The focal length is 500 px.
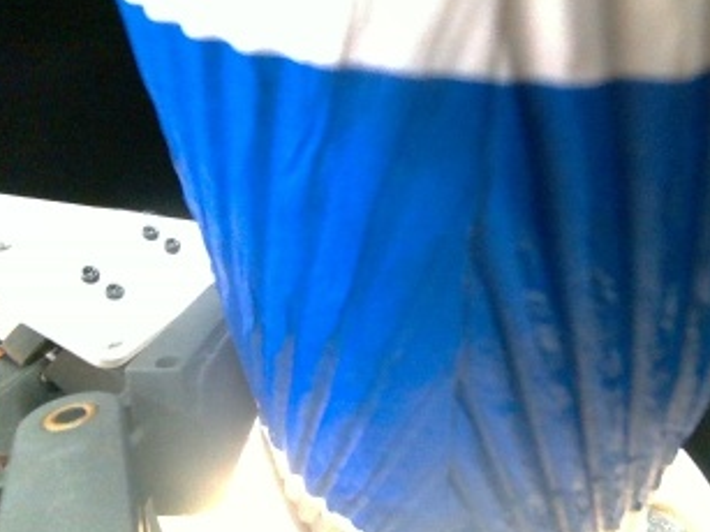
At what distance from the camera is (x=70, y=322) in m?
0.130

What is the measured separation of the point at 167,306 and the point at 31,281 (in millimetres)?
32

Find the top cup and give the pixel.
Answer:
(493, 278)

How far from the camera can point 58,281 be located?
0.136 m

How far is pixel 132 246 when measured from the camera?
14.9 cm

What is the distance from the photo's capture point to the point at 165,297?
0.144 m

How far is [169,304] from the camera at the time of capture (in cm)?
14.3

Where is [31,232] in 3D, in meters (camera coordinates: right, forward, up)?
(-0.084, 0.140, 0.009)

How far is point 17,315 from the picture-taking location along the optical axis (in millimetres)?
128

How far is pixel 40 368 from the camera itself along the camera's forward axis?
5.88 inches

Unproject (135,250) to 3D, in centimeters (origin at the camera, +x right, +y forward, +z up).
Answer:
(-6.2, 14.9, 0.4)

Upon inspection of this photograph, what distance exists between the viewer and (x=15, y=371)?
154 mm
